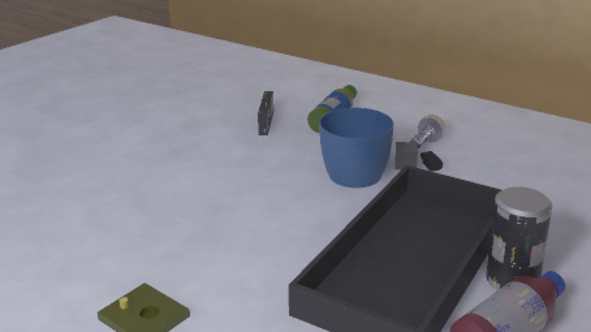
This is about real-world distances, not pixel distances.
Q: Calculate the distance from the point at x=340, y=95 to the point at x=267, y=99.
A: Roughly 137 millimetres.
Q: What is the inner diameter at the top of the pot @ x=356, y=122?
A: Roughly 112 millimetres.
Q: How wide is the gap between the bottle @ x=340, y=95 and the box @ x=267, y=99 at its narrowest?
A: Roughly 70 millimetres.
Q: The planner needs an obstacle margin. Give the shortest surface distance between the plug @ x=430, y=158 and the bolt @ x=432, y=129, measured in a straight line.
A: Roughly 10 millimetres.
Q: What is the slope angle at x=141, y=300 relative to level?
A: Roughly 1°.
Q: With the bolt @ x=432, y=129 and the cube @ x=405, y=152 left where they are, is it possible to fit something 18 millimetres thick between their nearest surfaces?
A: No.
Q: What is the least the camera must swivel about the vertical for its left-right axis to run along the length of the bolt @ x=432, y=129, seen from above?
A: Roughly 57°.
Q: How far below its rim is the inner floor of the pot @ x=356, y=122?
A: Roughly 89 millimetres.
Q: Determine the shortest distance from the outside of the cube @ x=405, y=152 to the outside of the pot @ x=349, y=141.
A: Roughly 15 millimetres.
